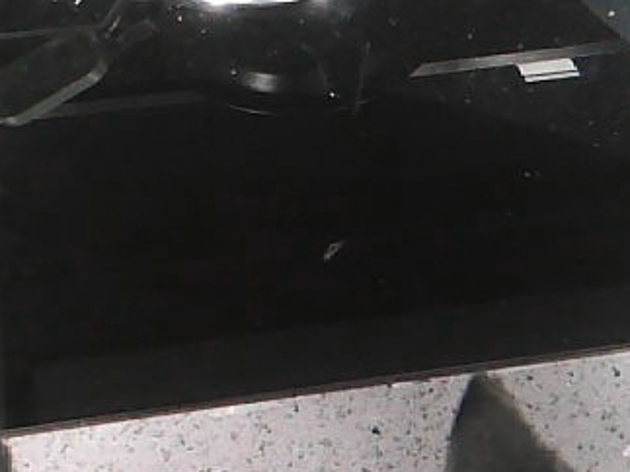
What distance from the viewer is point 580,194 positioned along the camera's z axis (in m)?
0.34

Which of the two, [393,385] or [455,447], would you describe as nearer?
[455,447]

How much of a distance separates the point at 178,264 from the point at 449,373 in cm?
9.3

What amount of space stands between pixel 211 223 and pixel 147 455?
8.1 cm

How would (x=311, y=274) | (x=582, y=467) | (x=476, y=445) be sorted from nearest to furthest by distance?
(x=476, y=445) < (x=582, y=467) < (x=311, y=274)

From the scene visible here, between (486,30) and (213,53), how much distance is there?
104 mm

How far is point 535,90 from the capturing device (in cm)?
35.7

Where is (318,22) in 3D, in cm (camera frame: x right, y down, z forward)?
(0.1, -8.1, 36.6)

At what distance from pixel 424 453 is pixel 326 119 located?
12.4 cm

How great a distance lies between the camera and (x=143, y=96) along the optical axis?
34.3 centimetres

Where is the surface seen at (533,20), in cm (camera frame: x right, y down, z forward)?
(8.3, -8.2, 37.5)

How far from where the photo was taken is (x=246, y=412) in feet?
0.95

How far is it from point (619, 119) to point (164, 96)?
0.534ft

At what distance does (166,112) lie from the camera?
13.41 inches

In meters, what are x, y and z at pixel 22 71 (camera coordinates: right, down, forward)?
(-0.107, -0.060, 0.345)

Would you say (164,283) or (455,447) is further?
(164,283)

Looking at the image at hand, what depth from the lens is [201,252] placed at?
1.028 ft

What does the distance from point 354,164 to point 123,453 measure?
127 millimetres

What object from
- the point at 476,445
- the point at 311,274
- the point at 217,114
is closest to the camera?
the point at 476,445

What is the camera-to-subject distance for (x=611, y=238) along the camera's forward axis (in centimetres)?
32.8

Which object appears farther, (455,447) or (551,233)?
(551,233)

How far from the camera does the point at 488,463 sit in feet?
0.36

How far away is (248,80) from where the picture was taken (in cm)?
35.0
